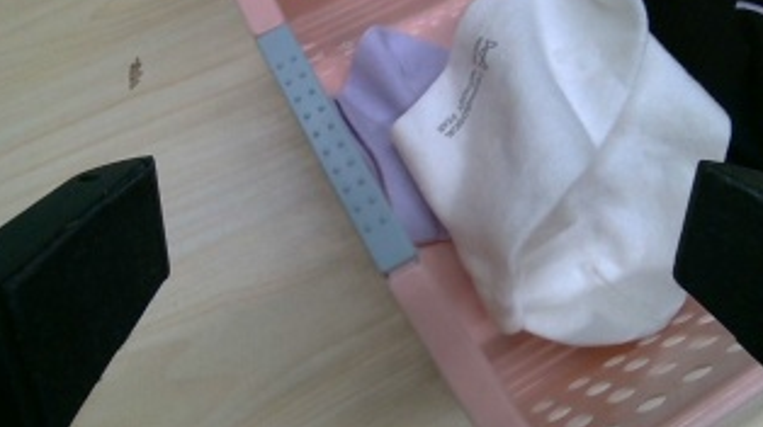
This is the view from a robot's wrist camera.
[request] Would a left-to-right scan of this photo reach the grey handle near [336, 146] before the white sock near [569, 161]? Format: JSON
[reply] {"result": "yes"}
[request] Drawing a vertical line through the white sock near [569, 161], how many of the lilac sock near [387, 88] and the white sock near [569, 161] lie strictly to its left in the picture: one or none? Format: JSON
[reply] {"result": "one"}
[request] Would a depth camera at this viewpoint give the lilac sock near [387, 88] a greater depth reading than the grey handle near [336, 146]? Format: JSON
[reply] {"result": "yes"}
